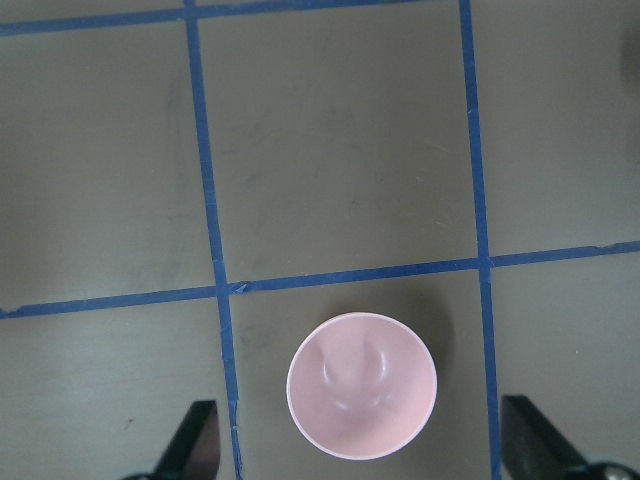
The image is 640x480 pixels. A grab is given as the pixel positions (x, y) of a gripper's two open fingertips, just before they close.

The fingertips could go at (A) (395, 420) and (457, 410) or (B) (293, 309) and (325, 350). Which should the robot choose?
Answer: B

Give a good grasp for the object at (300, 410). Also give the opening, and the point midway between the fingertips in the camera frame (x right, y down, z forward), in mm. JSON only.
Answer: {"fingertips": [[322, 456], [351, 404]], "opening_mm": 52, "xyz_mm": [14, 162, 398]}

